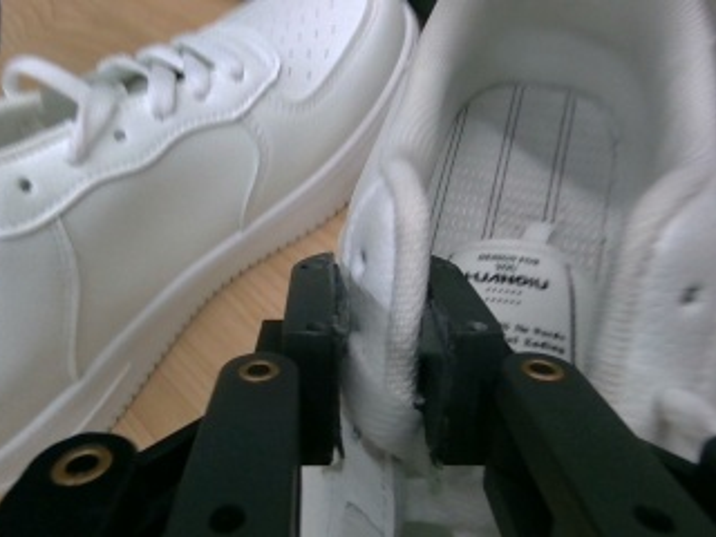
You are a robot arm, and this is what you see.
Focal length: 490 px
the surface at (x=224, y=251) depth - 0.191 m.
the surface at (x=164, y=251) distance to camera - 0.170 m.
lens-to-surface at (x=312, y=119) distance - 0.184 m.
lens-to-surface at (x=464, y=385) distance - 0.077 m.
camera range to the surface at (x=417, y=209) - 0.095 m.
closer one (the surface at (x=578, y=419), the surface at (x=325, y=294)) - The surface at (x=578, y=419).
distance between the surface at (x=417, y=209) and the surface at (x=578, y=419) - 0.048 m.
